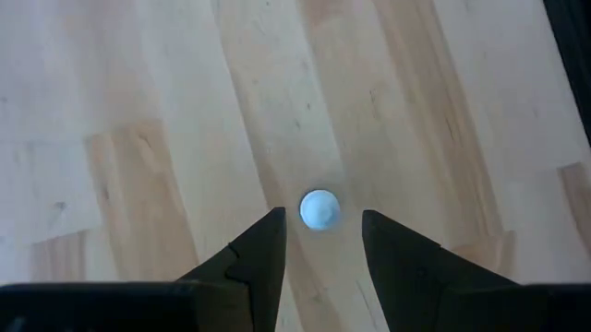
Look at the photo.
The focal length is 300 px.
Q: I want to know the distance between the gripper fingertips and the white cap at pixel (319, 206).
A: 2.2 cm
